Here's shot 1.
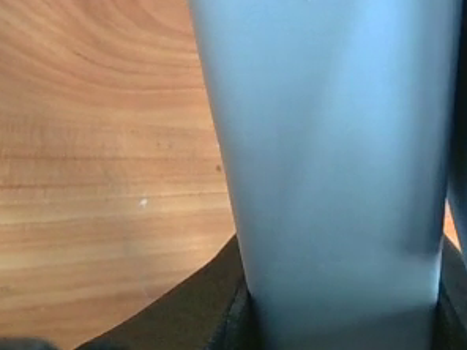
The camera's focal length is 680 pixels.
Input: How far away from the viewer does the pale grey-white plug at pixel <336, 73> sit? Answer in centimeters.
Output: It's 6.7 cm away.
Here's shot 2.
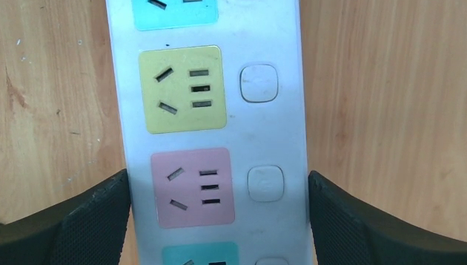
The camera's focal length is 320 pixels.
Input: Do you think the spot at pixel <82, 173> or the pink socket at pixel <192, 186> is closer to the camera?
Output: The nearer one is the pink socket at pixel <192, 186>.
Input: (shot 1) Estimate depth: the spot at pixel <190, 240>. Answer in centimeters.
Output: Somewhere near 20.2 cm.
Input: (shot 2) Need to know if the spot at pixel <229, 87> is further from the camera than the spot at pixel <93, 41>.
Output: no
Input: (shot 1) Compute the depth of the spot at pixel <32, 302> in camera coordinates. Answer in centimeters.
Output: 16.5 cm or so.
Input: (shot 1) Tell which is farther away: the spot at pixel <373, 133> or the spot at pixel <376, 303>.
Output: The spot at pixel <376, 303>, it's more distant.
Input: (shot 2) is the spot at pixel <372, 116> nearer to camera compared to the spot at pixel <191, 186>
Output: no
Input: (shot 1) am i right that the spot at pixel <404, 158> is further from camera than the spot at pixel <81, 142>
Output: no
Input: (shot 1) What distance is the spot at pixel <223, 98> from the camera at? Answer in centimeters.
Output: 7.2 cm.
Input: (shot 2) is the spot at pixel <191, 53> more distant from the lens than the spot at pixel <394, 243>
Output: yes
